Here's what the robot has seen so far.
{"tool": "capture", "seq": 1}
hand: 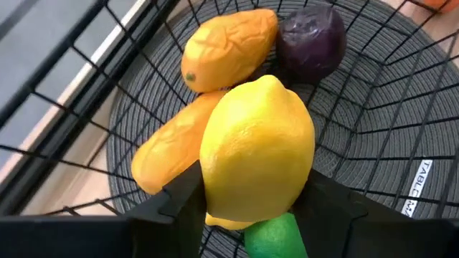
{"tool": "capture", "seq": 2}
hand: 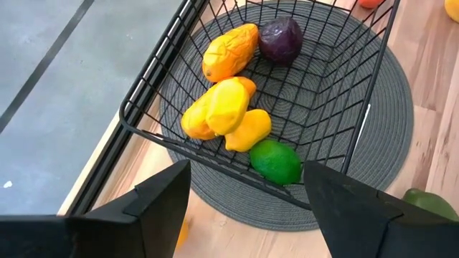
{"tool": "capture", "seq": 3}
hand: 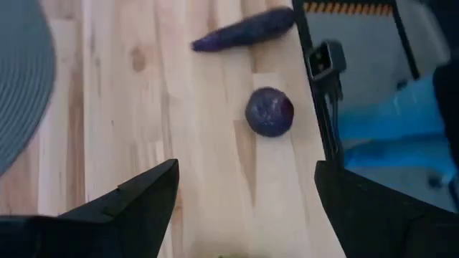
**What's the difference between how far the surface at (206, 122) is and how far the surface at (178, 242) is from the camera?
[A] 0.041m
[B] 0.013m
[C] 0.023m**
A

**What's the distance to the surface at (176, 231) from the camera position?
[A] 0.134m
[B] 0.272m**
B

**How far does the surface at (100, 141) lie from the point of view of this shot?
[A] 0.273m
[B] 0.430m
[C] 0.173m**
A

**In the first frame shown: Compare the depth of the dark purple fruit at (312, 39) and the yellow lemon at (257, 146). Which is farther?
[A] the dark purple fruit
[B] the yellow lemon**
A

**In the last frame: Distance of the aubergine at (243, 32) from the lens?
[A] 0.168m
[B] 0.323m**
B

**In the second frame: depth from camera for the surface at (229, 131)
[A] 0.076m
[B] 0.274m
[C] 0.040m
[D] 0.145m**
B

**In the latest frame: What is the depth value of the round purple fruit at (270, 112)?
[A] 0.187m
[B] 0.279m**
B

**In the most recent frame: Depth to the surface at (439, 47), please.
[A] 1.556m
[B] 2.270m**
A

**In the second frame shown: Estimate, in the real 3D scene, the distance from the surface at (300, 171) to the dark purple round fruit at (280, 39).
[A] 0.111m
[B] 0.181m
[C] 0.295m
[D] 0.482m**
B

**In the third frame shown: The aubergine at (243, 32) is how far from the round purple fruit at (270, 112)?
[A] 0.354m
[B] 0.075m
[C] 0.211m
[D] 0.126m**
D

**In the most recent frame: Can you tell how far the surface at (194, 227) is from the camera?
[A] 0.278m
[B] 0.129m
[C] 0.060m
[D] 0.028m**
A

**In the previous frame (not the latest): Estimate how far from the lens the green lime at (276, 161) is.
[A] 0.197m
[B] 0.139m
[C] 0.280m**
C

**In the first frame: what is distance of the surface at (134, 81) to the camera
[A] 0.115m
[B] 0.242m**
B

